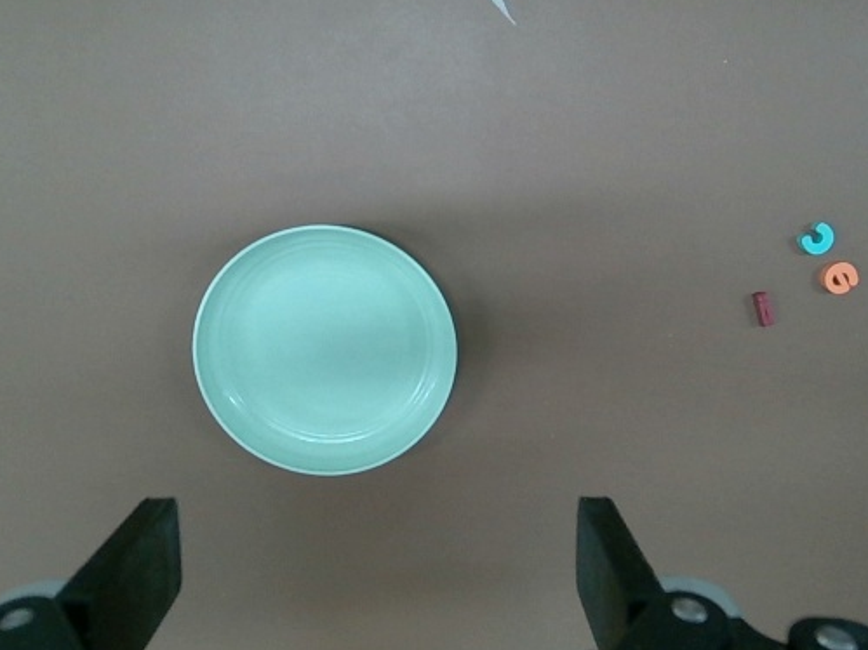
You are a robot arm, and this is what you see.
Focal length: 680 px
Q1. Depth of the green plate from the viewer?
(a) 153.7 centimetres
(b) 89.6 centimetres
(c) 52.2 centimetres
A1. c

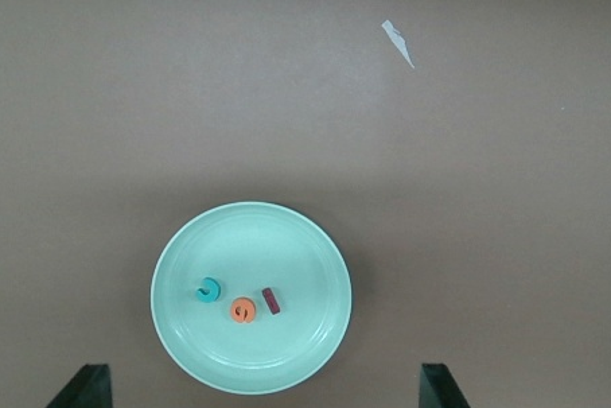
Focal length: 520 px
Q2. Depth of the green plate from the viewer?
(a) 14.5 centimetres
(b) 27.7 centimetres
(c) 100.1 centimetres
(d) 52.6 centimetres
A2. d

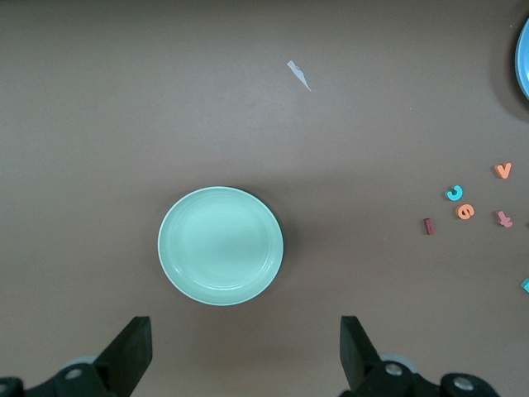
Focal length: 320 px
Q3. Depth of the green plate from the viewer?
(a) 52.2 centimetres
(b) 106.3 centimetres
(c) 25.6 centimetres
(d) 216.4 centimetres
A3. a

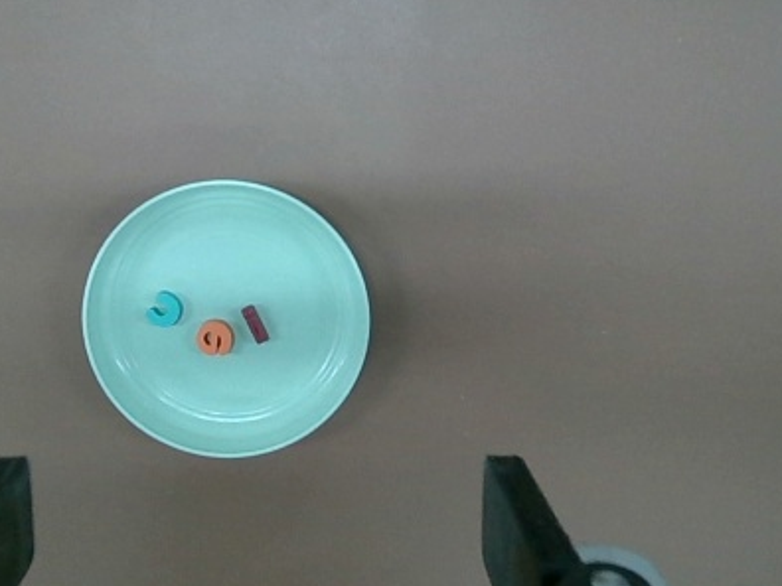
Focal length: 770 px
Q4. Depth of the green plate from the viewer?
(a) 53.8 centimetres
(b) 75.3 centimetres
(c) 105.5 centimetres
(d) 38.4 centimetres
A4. a

